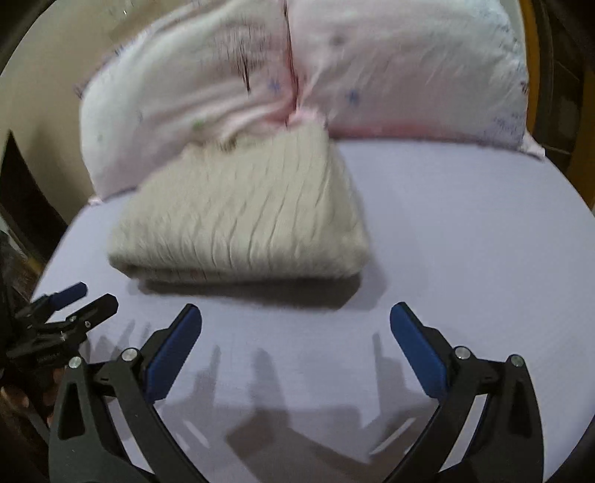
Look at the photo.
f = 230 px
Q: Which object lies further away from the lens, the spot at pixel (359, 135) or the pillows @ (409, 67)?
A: That's the spot at pixel (359, 135).
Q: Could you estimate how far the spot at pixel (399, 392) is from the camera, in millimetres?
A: Close to 108 millimetres.
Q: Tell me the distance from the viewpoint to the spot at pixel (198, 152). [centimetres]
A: Roughly 30.4 centimetres from the viewpoint.
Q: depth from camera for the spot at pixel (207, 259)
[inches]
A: I'd estimate 5.7 inches.
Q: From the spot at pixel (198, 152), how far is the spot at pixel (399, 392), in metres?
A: I get 0.370 metres.
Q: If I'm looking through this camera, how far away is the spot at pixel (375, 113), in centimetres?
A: Roughly 26.2 centimetres.
